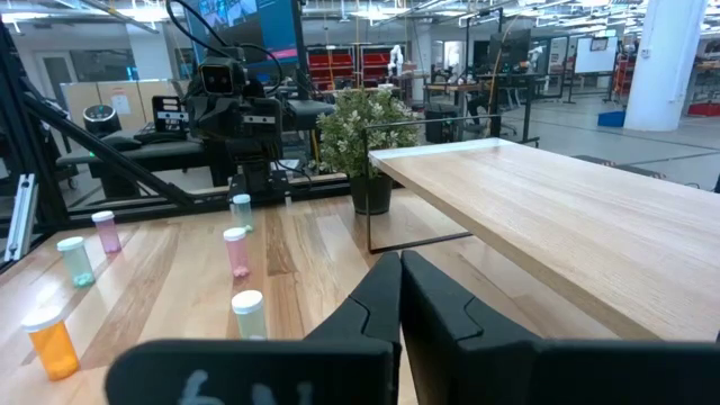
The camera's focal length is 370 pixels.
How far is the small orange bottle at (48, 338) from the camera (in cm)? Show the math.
Physical size ≈ 6.5 cm
Endpoints: (39, 310), (62, 378)
Apparent size = √((62 - 39)² + (378 - 310)²) = 72 px
Depth = focal length × physical size / apparent size = 370 × 6.5 / 72 = 33.4 cm
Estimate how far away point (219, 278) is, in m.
0.481
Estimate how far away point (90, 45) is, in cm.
354.8
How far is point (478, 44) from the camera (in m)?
3.762
